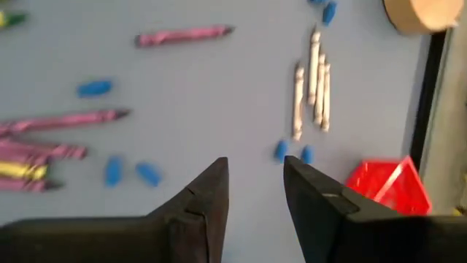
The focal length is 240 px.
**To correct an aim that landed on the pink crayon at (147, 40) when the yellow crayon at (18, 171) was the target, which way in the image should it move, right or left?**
left

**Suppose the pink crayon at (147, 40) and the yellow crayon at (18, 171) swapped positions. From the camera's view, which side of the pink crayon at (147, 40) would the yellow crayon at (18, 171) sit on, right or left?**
right

